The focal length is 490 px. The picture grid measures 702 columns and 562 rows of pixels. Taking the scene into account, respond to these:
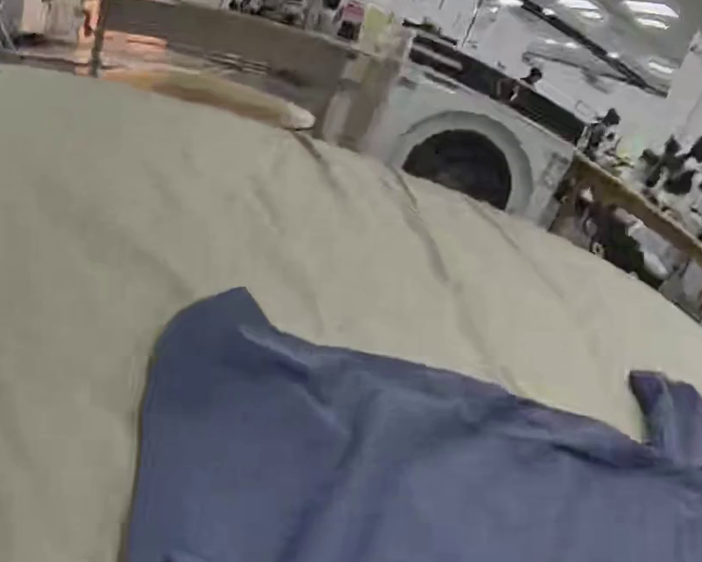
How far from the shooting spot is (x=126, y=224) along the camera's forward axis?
348 millimetres

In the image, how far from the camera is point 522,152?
1454mm

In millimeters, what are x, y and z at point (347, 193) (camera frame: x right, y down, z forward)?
(-3, -110, 625)

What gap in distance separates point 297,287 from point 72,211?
7.14 inches

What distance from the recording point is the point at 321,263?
1.372 ft

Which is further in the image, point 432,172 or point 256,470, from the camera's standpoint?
point 432,172

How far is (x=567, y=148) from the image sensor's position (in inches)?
57.09

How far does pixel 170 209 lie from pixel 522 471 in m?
0.332

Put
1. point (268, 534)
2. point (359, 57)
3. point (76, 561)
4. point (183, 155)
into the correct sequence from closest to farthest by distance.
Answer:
point (76, 561)
point (268, 534)
point (183, 155)
point (359, 57)

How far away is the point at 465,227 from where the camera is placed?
28.57 inches

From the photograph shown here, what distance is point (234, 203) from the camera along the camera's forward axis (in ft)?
1.499

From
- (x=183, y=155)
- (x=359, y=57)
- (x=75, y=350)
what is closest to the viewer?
(x=75, y=350)

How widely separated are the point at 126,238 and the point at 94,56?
1.485m

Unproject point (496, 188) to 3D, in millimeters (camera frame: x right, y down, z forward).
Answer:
(456, -302, 1533)

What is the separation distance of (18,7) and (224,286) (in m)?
5.951

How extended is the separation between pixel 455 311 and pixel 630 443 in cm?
19.7

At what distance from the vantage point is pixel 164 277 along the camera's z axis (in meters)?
0.309

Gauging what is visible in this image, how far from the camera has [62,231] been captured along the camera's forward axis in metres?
0.309

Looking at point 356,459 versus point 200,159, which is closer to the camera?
point 356,459

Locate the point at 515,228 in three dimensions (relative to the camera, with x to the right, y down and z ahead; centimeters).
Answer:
(29.9, -10.5, 89.0)

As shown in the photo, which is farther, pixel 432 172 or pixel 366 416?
pixel 432 172

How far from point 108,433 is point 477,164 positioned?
145.5cm

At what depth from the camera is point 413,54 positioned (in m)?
1.304
